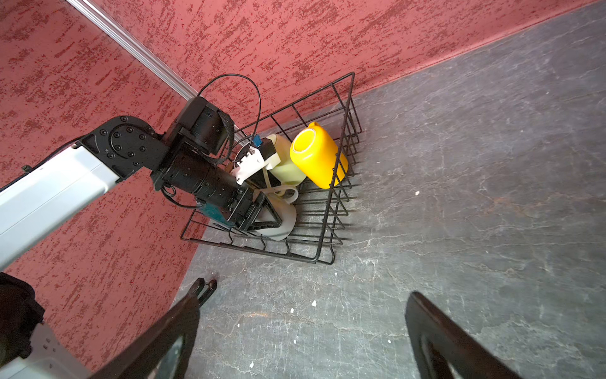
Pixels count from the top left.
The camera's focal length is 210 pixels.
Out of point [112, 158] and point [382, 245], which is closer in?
Point [112, 158].
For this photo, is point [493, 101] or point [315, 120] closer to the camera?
Point [493, 101].
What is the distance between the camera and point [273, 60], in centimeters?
57.7 centimetres.
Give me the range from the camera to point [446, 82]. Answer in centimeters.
40.5 centimetres.
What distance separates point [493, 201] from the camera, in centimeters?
27.6 centimetres.
